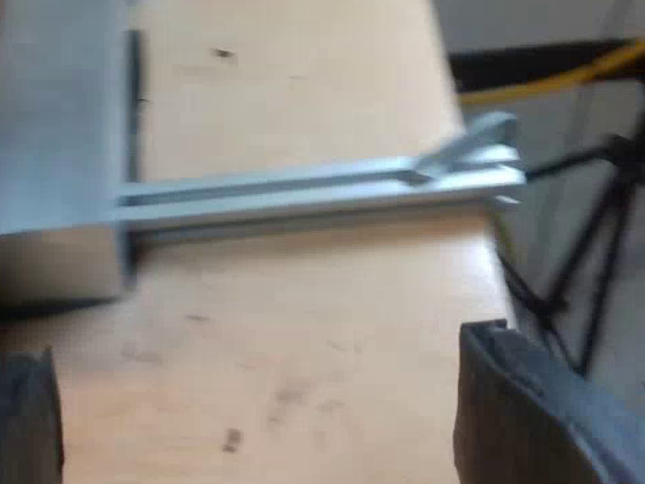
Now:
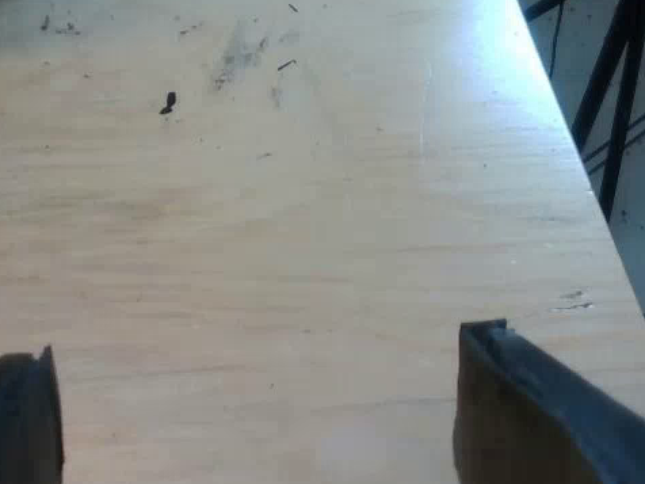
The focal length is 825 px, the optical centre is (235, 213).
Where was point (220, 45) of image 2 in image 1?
[277, 383]
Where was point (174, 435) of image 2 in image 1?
out of view
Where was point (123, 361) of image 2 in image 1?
out of view
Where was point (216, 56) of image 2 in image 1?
[274, 395]
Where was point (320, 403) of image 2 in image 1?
out of view
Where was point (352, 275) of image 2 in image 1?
out of view
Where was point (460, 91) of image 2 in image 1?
hidden
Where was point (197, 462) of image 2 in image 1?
out of view
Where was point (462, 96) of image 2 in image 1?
hidden
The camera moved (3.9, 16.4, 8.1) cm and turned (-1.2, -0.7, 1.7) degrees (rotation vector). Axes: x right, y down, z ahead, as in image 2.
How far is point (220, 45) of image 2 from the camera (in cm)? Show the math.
Same point in image 1: (277, 383)
Lens distortion: small
With the camera's turn undone = (277, 383) rotated by (1.2, 0.7, -1.7) degrees = (292, 364)
Shift in y = 364 - 45 = 319 px
Pixels from centre = 364 - 213 = 151 px
Depth = (focal length × move down - pixels from centre × move ahead) / shift = (825 × 16.4 - 151 × 8.1) / 319 = (13530 - 1223.1) / 319 = 12306.9 / 319 = 38.6 cm
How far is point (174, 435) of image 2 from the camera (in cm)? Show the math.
Same point in image 1: out of view, so can't triangulate
Depth ≈ 28.3 cm
